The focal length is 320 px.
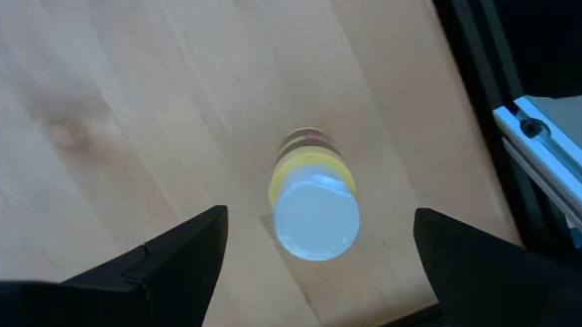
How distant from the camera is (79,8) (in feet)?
0.580

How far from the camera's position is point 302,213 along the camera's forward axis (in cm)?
9.7

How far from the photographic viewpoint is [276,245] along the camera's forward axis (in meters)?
0.207

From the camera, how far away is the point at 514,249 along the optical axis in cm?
7.4

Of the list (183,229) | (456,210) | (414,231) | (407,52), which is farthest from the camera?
(456,210)

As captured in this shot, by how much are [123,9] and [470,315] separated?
209mm

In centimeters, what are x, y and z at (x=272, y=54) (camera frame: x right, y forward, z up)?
(-1.1, 18.1, 6.1)

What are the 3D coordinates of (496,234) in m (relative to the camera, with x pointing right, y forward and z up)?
(0.132, 0.204, -0.046)

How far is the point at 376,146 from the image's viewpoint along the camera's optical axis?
0.192m

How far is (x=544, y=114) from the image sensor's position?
7.06 inches

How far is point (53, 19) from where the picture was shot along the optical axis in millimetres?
178

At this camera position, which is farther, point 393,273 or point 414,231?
point 393,273

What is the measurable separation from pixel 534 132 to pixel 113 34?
24.0cm

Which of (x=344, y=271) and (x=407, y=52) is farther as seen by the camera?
(x=344, y=271)

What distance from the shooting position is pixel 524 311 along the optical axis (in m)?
0.062

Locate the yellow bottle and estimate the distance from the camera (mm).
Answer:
[313, 201], 96 mm

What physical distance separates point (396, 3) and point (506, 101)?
0.084 meters

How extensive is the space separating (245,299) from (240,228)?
52 millimetres
